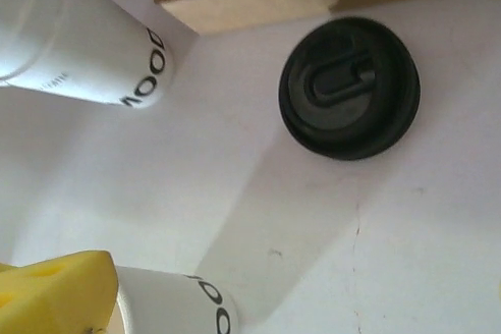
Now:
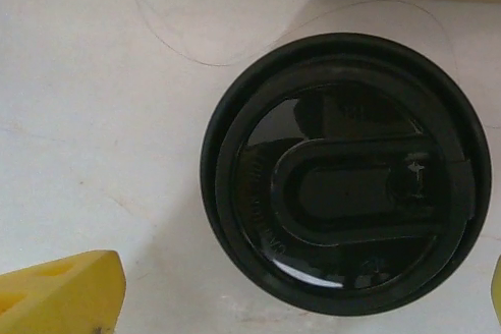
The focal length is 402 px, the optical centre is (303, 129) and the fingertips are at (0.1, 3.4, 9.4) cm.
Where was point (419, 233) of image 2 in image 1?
[368, 86]
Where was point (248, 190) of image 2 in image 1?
[294, 90]
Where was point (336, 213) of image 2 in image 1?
[330, 88]
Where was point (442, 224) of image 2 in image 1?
[377, 79]
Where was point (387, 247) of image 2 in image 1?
[355, 98]
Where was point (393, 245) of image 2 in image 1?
[358, 96]
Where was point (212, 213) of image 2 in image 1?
[282, 109]
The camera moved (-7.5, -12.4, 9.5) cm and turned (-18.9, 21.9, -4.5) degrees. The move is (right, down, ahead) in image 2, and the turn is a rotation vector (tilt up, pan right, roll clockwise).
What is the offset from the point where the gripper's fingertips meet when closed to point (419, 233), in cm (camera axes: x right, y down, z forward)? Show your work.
In image 1: (368, 86)
Lens distortion: small
Corrected for the turn = (368, 86) rotated by (18.9, -21.9, 4.5) degrees = (219, -62)
Disparity in y = -62 - 233 = -295 px
Pixels from centre = -62 - 129 = -191 px
Depth = (focal length * move down - pixels from centre * move ahead) / disparity = (402 * (-12.4) - (-191) * 9.5) / (-295) = (-4984.8 - (-1814.5)) / (-295) = -3170.3 / (-295) = 10.7 cm
Right of the camera = (x - centre x) * depth / focal length = (419 - 303) * 10.7 / 402 = 3.1 cm
Down from the camera = (y - centre y) * depth / focal length = (233 - 129) * 10.7 / 402 = 2.8 cm
Offset = (right, down, depth) - fingertips = (3.1, 2.8, 10.7) - (0.1, 3.4, 9.4) = (3.0, -0.6, 1.3) cm
Between the fingers? maybe
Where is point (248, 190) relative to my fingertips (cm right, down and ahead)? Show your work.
In image 1: (294, 90)
Lens distortion: small
Corrected for the turn = (294, 90) rotated by (18.9, -21.9, 4.5) degrees = (130, -74)
Disparity in y = -74 - 190 = -264 px
Pixels from centre = -74 - 129 = -203 px
Depth = (focal length * move down - pixels from centre * move ahead) / disparity = (402 * (-12.4) - (-203) * 9.5) / (-264) = (-4984.8 - (-1928.5)) / (-264) = -3056.3 / (-264) = 11.6 cm
Right of the camera = (x - centre x) * depth / focal length = (248 - 303) * 11.6 / 402 = -1.6 cm
Down from the camera = (y - centre y) * depth / focal length = (190 - 129) * 11.6 / 402 = 1.8 cm
Offset = (right, down, depth) - fingertips = (-1.6, 1.8, 11.6) - (0.1, 3.4, 9.4) = (-1.7, -1.6, 2.2) cm
Between the fingers? no
